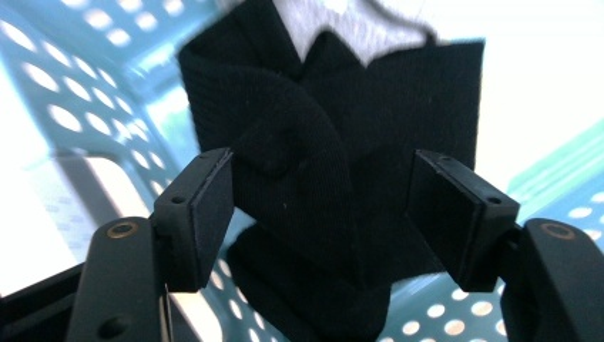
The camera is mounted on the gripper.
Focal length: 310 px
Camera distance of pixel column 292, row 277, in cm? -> 14.6 centimetres.
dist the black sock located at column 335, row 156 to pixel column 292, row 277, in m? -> 0.063 metres.
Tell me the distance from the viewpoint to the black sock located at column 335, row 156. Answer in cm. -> 12.3 centimetres.
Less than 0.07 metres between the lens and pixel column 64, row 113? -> No.
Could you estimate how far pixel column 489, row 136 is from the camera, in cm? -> 17.8 centimetres.
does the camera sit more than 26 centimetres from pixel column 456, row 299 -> No.
